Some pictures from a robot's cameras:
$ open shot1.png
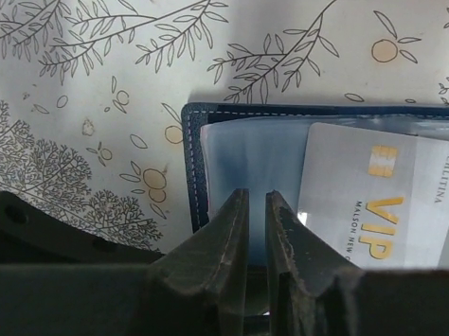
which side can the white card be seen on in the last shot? right
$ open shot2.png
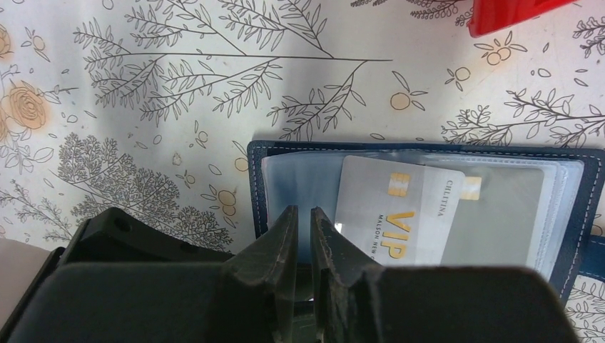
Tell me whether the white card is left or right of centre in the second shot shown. right
